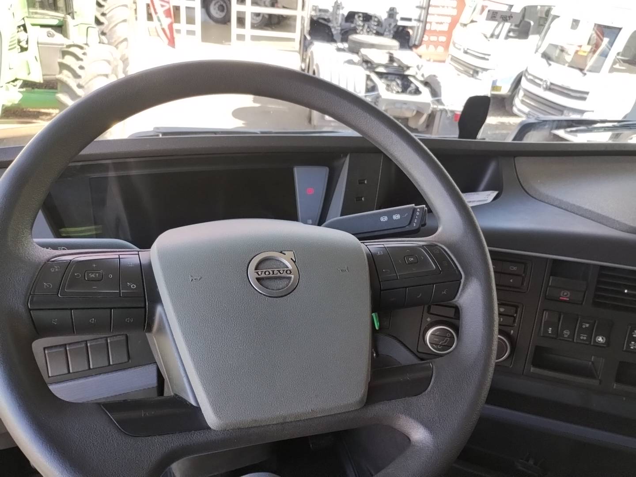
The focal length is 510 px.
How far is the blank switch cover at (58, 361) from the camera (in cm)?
60.9
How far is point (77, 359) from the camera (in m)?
0.613
